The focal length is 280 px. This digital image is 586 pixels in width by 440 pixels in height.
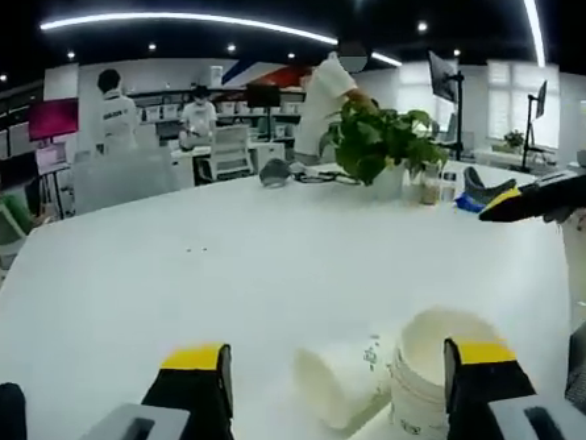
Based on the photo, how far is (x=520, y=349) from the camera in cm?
21.5

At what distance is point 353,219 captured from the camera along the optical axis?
671 millimetres

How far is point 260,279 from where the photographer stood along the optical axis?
429 mm

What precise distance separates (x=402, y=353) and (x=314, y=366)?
0.08 meters

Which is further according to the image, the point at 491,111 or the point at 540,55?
the point at 491,111

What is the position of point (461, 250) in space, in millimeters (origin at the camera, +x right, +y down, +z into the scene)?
(325, 63, 468)

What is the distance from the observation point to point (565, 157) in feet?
9.65

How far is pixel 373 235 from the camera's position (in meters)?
0.57

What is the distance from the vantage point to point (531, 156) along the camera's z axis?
7.396 feet

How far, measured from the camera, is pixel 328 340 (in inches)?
11.53

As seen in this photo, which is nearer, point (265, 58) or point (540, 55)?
point (540, 55)

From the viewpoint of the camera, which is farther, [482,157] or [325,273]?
[482,157]

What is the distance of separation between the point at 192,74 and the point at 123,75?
4.826 ft

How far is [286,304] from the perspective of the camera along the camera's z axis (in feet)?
1.20

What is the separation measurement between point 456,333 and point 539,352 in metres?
0.19

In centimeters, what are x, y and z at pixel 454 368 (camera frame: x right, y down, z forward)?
(5.5, 5.4, 7.6)

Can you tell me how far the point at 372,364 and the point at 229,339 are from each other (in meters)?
0.18
